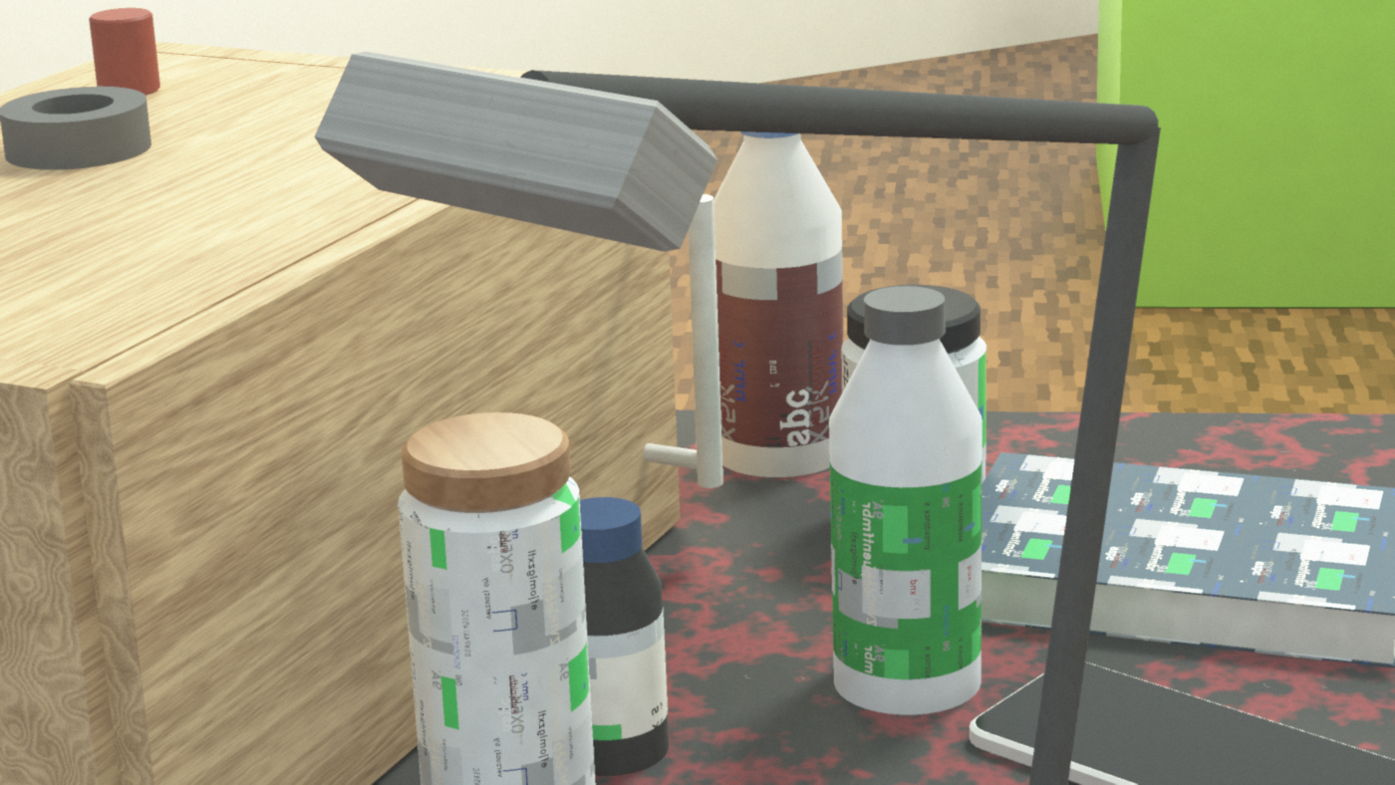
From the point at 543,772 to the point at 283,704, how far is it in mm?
95

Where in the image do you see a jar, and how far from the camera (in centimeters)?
[496,603], 84.9 centimeters

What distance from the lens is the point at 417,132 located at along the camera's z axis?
22.35 inches

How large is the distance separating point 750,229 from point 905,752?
0.994ft

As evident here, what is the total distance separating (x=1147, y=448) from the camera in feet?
4.072

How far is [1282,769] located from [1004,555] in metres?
0.179

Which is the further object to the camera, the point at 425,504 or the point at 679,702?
the point at 679,702

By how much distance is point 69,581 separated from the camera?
2.642ft

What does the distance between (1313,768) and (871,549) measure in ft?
0.586

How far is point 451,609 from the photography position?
85.3 cm

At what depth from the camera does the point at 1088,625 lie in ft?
2.652

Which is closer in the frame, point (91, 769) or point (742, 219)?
point (91, 769)

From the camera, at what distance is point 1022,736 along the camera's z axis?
96.1 cm

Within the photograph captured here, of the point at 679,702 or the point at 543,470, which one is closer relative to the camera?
the point at 543,470

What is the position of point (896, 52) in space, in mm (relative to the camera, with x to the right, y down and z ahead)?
(357, -611, 4684)

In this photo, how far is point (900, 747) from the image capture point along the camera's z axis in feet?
3.195

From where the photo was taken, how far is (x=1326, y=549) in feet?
3.511

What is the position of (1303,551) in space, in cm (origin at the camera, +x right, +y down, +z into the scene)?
(24.9, 6.5, 106.9)
